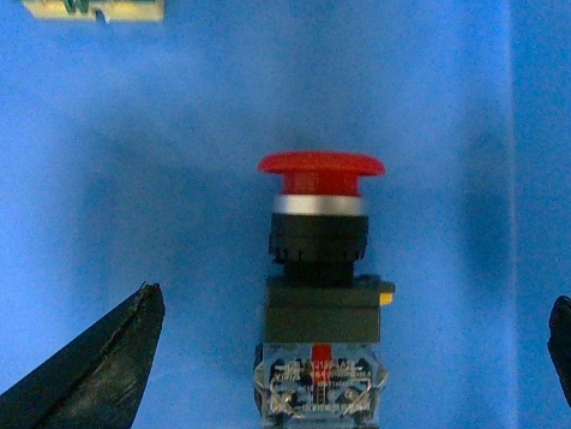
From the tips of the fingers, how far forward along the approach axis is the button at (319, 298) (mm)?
18

